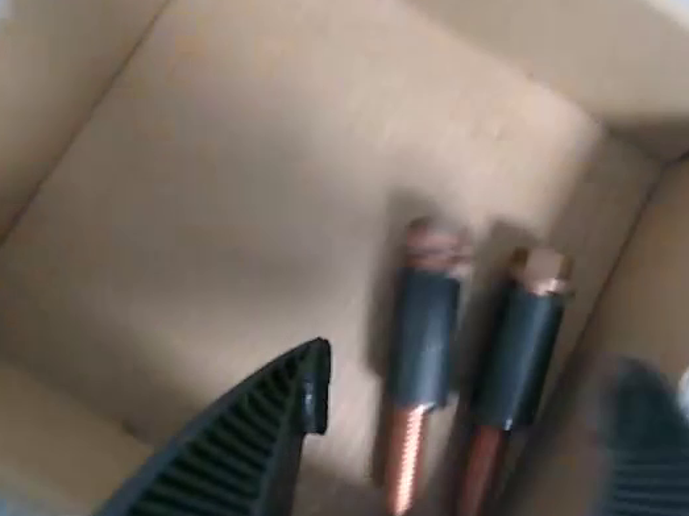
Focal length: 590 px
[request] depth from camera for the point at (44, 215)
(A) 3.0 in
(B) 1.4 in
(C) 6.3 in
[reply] C
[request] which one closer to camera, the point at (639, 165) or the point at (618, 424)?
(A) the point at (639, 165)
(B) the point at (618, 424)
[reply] B
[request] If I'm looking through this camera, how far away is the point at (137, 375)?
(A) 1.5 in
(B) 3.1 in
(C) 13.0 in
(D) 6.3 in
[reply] D
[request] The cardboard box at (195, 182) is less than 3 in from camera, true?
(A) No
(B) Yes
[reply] A
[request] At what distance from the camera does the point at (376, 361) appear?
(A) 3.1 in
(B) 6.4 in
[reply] B
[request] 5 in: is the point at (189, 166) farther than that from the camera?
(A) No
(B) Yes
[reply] B
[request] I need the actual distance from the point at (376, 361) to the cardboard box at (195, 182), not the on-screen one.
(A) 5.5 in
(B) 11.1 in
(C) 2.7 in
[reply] C
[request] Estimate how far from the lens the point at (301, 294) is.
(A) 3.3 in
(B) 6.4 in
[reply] B
